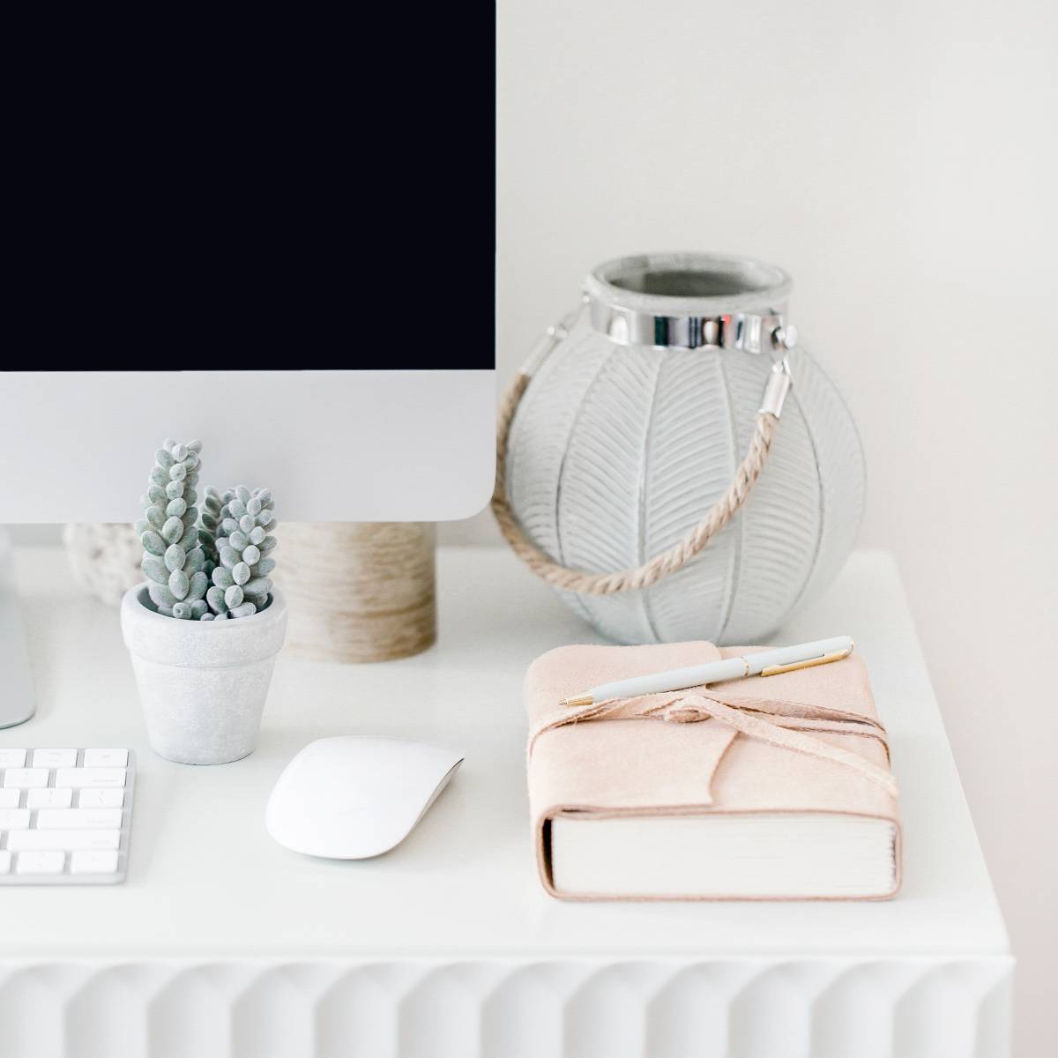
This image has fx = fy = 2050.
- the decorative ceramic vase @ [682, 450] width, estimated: 207 mm.
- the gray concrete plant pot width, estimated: 71 mm.
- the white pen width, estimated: 8 mm.
